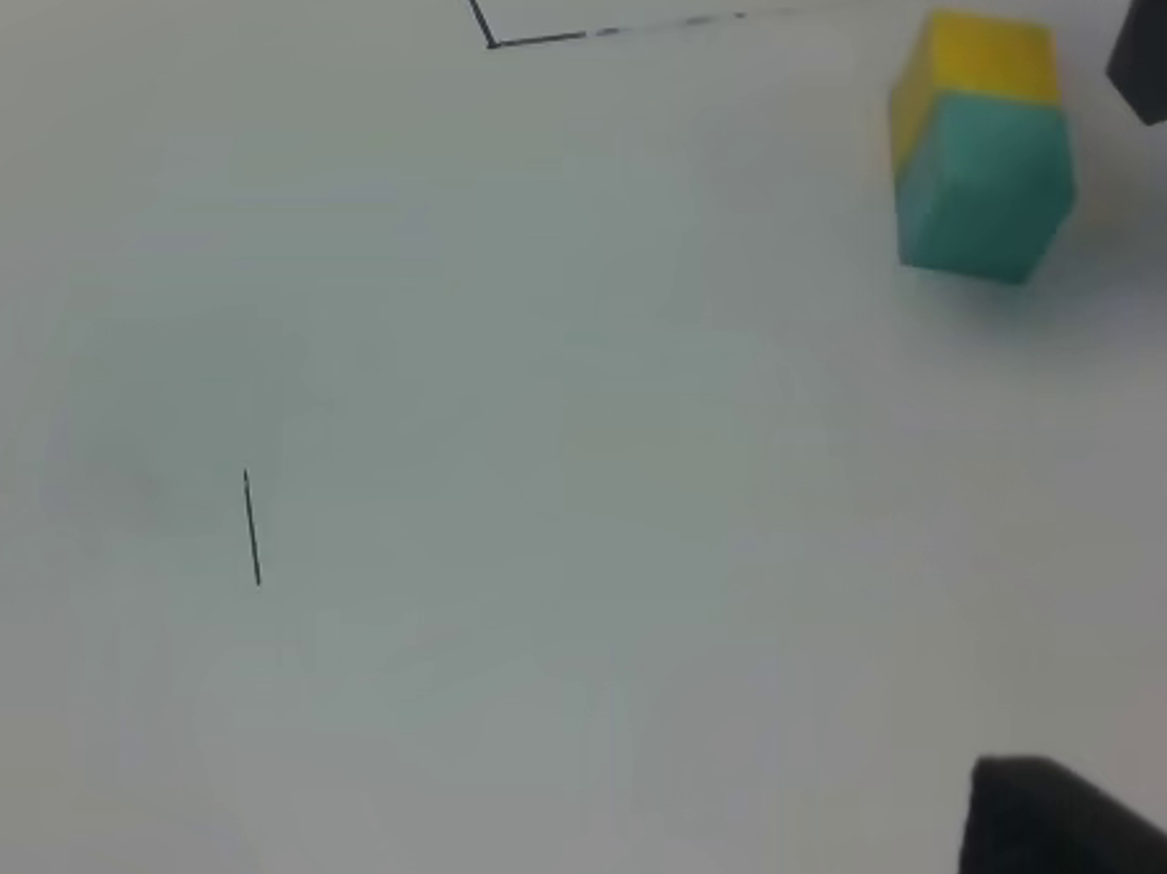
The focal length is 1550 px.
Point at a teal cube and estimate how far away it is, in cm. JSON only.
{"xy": [983, 188], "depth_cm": 46.5}
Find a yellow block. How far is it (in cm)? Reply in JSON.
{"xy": [983, 57], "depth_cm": 49.2}
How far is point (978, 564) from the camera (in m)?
0.43
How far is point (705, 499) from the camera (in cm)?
43.4
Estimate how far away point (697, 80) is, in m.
0.54
